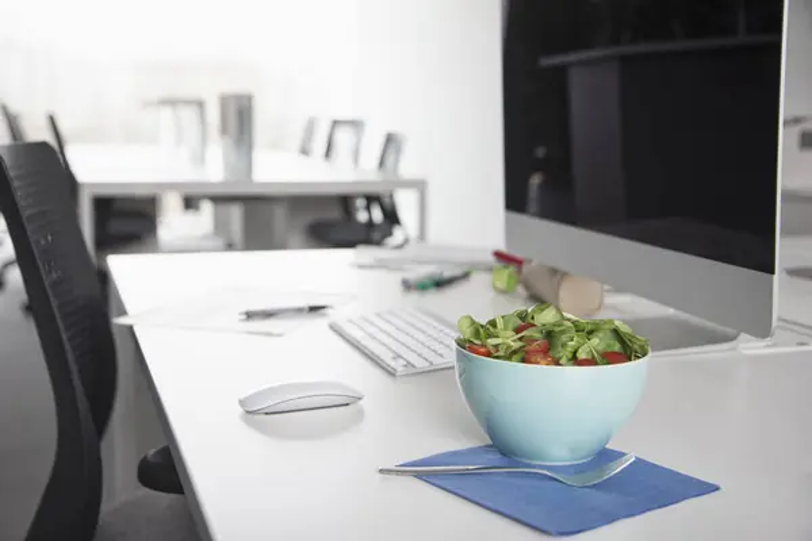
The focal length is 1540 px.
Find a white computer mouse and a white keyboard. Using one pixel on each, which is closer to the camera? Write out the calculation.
White computer mouse: at (299, 396), depth ≈ 128.2 cm
White keyboard: at (401, 340), depth ≈ 152.3 cm
Depths: 128.2 < 152.3
Closer to the camera: white computer mouse
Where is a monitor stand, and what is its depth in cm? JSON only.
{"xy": [669, 326], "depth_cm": 163.4}
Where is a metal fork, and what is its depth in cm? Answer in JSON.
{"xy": [500, 468], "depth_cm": 114.2}
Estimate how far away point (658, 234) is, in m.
1.490
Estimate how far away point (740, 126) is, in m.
1.331
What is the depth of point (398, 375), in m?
1.403
